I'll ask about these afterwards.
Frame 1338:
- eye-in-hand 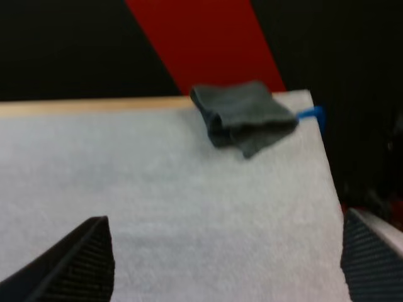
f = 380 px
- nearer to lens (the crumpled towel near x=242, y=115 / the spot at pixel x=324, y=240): the spot at pixel x=324, y=240
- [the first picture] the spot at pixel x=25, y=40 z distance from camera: 94.7 cm
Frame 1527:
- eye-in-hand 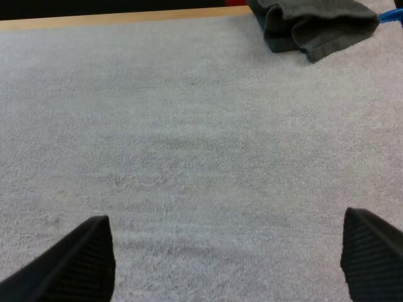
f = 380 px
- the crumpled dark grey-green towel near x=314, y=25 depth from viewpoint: 54.2 cm
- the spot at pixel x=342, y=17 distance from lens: 54.1 cm
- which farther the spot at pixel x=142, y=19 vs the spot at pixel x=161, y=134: the spot at pixel x=142, y=19
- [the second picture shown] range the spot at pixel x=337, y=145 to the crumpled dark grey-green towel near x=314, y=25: 20.5 cm
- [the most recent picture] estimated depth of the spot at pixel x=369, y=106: 46.8 cm
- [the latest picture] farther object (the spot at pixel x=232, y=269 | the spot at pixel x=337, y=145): the spot at pixel x=337, y=145
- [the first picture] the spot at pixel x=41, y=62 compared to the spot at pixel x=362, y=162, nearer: the spot at pixel x=41, y=62
